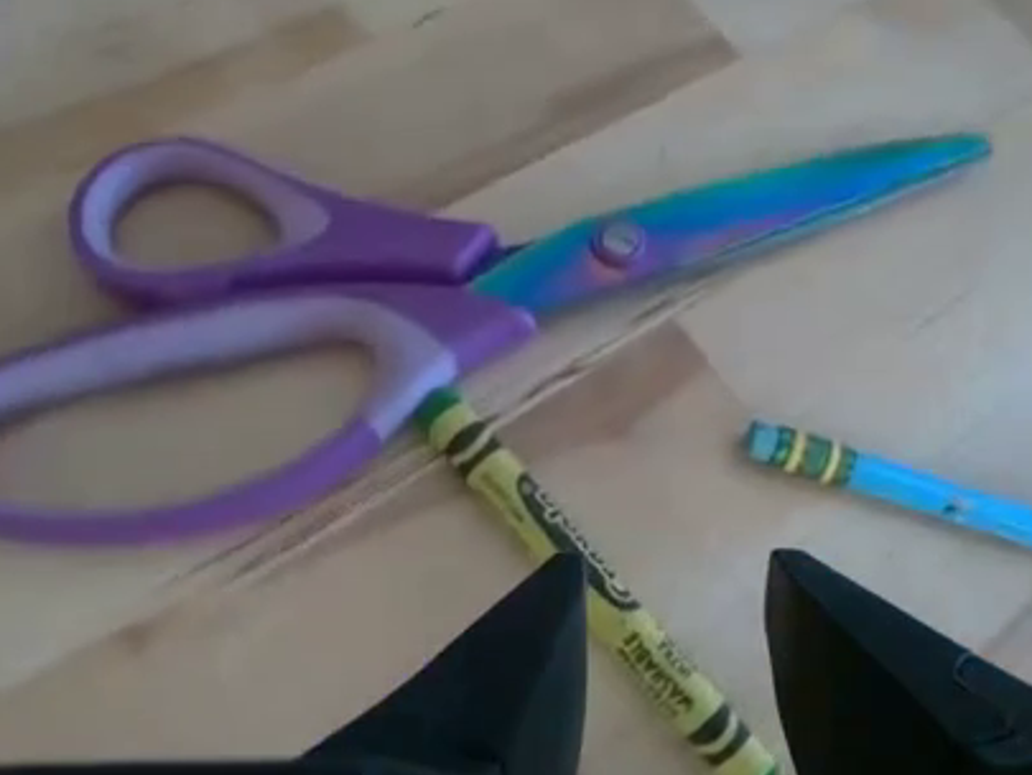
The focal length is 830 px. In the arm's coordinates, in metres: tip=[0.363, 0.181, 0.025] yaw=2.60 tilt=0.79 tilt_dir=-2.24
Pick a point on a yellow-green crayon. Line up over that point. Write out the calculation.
Yellow-green crayon: pixel (679, 689)
Where the gripper would land: (633, 631)
Gap right in the image ≈ 0.008 m
Gap up in the image ≈ -0.009 m
Image right, in the arm's axes = (cos(yaw), sin(yaw)) = (cos(2.60), sin(2.60)) = (-0.857, 0.516)
Image up, in the arm's axes = (-sin(yaw), cos(yaw)) = (-0.516, -0.857)
Move = gap right × image right + gap up × image up = 0.008 × (-0.857, 0.516) + (-0.009) × (-0.516, -0.857) = (-0.002, 0.012) m
Goal = tip + move = (0.363, 0.181) + (-0.002, 0.012) = (0.361, 0.193) m
Distance to move = √((-0.002)² + 0.012²) = 0.012 m
Lined up to begin with (within 0.02 m)? 0.012 < 0.02, so yes
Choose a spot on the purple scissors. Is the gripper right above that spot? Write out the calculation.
Purple scissors: pixel (378, 276)
Where the gripper would land: (633, 631)
Gap right in the image ≈ -0.049 m
Gap up in the image ≈ 0.064 m
Image right, in the arm's axes = (cos(yaw), sin(yaw)) = (cos(2.60), sin(2.60)) = (-0.857, 0.516)
Image up, in the arm's axes = (-sin(yaw), cos(yaw)) = (-0.516, -0.857)
Move = gap right × image right + gap up × image up = -0.049 × (-0.857, 0.516) + 0.064 × (-0.516, -0.857) = (0.009, -0.080) m
Goal = tip + move = (0.363, 0.181) + (0.009, -0.080) = (0.372, 0.101) m
Distance to move = √(0.009² + (-0.080)²) = 0.081 m
Lined up (within 0.02 m)? 0.081 ≥ 0.02, so no
